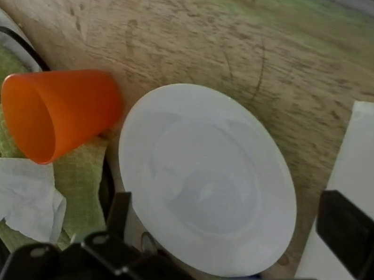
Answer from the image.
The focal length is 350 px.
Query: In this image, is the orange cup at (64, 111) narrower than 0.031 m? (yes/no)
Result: No
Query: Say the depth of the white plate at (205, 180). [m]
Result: 0.287
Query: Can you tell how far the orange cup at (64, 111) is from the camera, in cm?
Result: 26.5
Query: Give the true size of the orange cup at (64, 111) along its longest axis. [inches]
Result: 4.1
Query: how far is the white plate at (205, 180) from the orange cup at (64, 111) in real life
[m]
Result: 0.126
